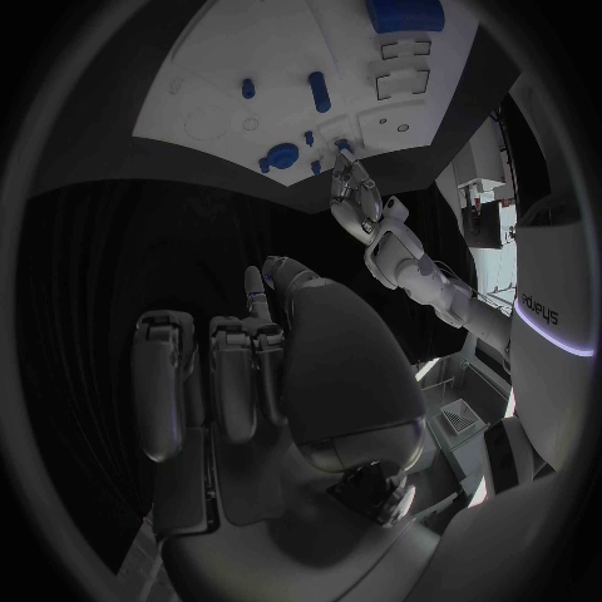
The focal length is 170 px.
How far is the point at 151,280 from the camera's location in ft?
1.659

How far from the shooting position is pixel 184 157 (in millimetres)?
203

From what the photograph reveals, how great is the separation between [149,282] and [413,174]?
1.010 metres

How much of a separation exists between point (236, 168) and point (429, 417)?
340.5 centimetres

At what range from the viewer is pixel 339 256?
1063 mm

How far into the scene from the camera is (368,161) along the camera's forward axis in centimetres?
35.4

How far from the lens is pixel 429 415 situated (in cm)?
205.2

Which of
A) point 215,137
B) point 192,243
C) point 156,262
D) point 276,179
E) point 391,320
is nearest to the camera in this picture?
point 215,137

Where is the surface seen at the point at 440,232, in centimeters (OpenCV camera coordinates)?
(129.1, -48.9, 114.3)

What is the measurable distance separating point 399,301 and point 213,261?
120.7 centimetres

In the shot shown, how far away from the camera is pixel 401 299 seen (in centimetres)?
110.2

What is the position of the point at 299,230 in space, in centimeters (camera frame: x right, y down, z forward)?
(1.1, -35.8, 103.6)

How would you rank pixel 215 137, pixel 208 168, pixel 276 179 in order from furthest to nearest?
pixel 276 179 → pixel 208 168 → pixel 215 137

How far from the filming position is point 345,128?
22.2 centimetres

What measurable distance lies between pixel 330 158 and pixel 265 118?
0.199m

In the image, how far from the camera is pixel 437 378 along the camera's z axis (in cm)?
218.7

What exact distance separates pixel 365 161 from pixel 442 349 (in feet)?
5.317

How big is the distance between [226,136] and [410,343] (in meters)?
1.464

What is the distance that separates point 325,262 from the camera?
3.458ft

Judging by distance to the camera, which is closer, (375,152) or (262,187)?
(375,152)

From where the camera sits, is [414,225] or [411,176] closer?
[411,176]

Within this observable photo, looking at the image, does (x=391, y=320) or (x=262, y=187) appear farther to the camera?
(x=391, y=320)

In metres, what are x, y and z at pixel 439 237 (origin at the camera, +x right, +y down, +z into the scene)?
(1.274, -0.451, 1.152)
